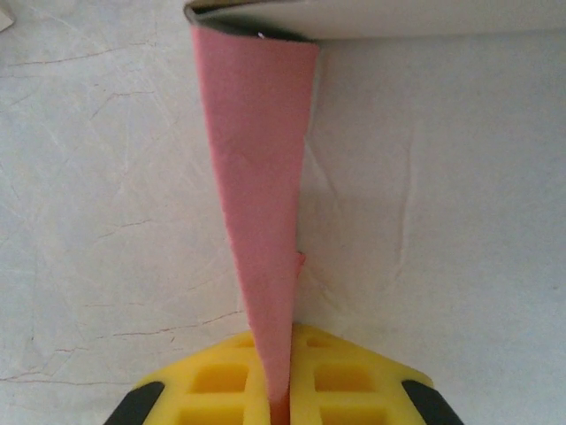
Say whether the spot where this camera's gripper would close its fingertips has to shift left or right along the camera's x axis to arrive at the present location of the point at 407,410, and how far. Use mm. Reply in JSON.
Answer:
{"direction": "right", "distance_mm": 20}

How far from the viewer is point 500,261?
0.382ft

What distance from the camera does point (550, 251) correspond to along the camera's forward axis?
0.118m

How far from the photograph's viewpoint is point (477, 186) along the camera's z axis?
117mm

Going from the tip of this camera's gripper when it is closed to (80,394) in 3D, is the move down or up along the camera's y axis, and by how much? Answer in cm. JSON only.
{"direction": "down", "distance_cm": 2.1}

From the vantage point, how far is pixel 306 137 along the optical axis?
11.3 centimetres

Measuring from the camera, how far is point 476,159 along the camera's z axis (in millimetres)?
117

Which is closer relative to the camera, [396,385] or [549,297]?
[396,385]

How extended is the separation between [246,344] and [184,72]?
86 mm

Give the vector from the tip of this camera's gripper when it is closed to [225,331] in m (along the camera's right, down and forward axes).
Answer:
(-0.018, 0.002, 0.017)

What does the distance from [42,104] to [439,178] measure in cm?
13.1

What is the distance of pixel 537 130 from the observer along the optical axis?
119mm

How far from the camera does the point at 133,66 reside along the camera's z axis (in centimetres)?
11.1

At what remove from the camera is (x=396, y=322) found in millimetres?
113

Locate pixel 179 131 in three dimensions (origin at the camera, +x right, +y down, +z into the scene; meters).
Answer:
(-0.032, -0.026, 0.111)

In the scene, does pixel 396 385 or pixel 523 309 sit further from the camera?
pixel 523 309

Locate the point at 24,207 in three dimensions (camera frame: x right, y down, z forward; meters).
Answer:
(-0.079, -0.002, 0.107)

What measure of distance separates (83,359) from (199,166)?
0.228 ft

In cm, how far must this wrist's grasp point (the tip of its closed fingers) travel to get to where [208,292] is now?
3.0

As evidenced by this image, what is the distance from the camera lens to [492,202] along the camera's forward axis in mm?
117

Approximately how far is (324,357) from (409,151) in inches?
2.95

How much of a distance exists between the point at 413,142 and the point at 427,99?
0.016 metres

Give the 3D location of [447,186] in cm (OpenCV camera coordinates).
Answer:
(5.7, -0.9, 11.6)

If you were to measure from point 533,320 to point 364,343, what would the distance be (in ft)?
0.193

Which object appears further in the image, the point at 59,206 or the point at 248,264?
the point at 59,206
